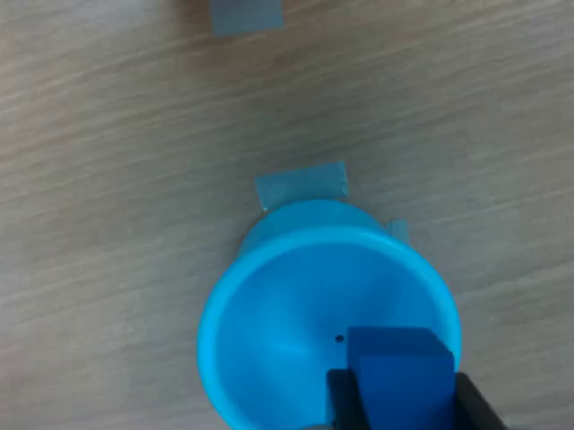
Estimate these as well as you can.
Q: Estimate the true distance between the spot at pixel 343,130 and the spot at pixel 23,99.
1. 30 centimeters 2. 15 centimeters
A: 2. 15 centimeters
Q: does the spot at pixel 526,26 sit further than 48 centimeters away from the lens
1. Yes 2. No
A: 2. No
Q: Estimate the camera's range to the spot at pixel 23,99.
1. 93 centimeters 2. 25 centimeters 3. 179 centimeters 4. 48 centimeters
A: 2. 25 centimeters
Q: Can you measure the spot at pixel 30,229 to the spot at pixel 526,26?
1. 73 centimeters 2. 25 centimeters 3. 43 centimeters 4. 15 centimeters
A: 2. 25 centimeters
Q: Please tell me the depth of the spot at pixel 30,229 as seen from the camera.
1. 12 centimeters 2. 27 centimeters
A: 2. 27 centimeters
Q: How far would I have to move to get from the spot at pixel 113,268 to the spot at pixel 47,36 in a straight line?
1. 11 centimeters 2. 5 centimeters 3. 2 centimeters
A: 1. 11 centimeters
Q: The spot at pixel 343,130 closer than 10 centimeters to the lens?
1. Yes 2. No
A: 2. No
Q: How far is the spot at pixel 47,36 from where the picture was taken?
1. 38 centimeters 2. 24 centimeters
A: 2. 24 centimeters
